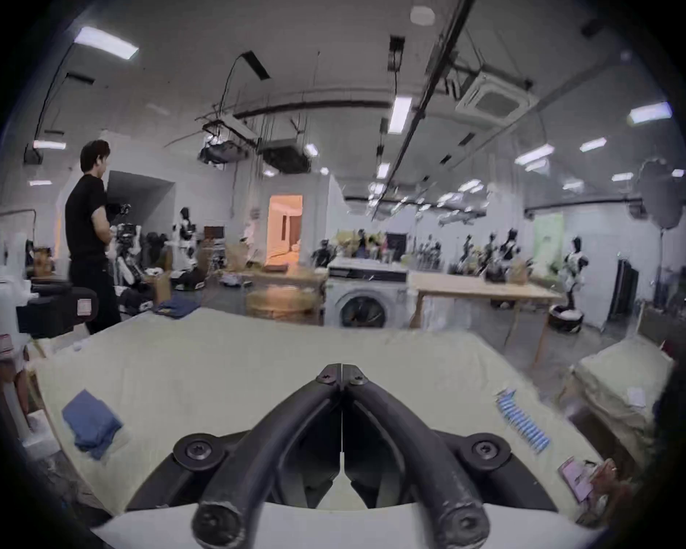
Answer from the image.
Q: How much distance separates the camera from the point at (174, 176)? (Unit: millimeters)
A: 3442 mm
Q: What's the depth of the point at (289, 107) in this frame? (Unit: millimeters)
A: 3103 mm
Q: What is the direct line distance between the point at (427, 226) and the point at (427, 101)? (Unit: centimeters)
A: 529.0 cm
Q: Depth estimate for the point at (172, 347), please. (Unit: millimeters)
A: 640 mm
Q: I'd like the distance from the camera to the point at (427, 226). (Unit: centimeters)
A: 744.6 cm
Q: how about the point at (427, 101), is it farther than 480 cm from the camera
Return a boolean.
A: false
